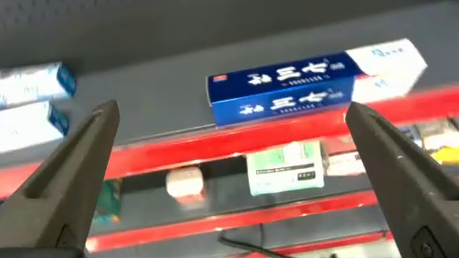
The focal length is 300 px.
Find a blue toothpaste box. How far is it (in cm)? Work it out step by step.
Position in the image: (371, 73)
Edge pixels: (210, 104), (425, 63)
Apparent size = sqrt((425 - 210)**2 + (104 - 63)**2) = 219 px
Actual size ~ 21.9 cm
Depth = focal length * actual size / apparent size = 300 * 21.9 / 219 = 30.0 cm
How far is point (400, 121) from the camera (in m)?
0.356
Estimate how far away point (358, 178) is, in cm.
68.9
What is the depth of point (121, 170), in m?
0.374
